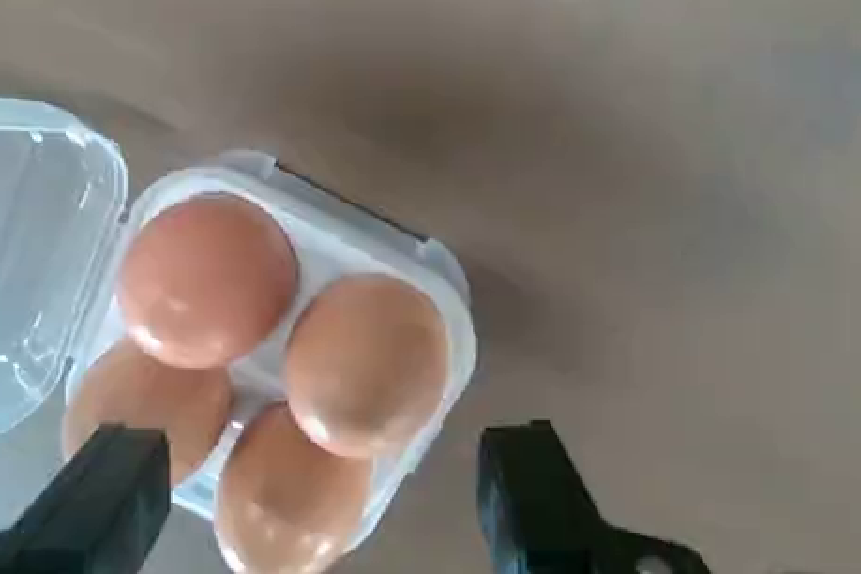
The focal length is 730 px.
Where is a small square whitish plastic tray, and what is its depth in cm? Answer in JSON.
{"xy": [338, 239], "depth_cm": 19.4}
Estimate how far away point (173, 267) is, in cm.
17.6
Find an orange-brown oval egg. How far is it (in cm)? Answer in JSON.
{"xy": [130, 389], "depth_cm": 19.5}
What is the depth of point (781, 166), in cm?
20.3
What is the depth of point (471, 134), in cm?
21.2
